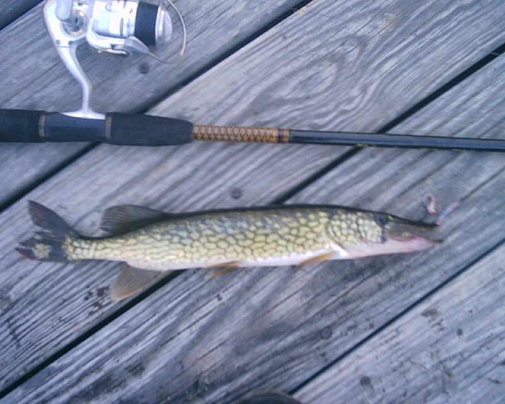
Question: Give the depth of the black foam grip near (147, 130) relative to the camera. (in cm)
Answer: 46.9

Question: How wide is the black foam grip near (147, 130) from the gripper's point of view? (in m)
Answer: 0.027

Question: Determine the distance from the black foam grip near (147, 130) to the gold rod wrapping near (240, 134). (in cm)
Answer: 8.4

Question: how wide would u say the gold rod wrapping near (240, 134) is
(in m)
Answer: 0.014

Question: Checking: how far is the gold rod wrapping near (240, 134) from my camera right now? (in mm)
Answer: 466

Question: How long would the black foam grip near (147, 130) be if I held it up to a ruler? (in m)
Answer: 0.073

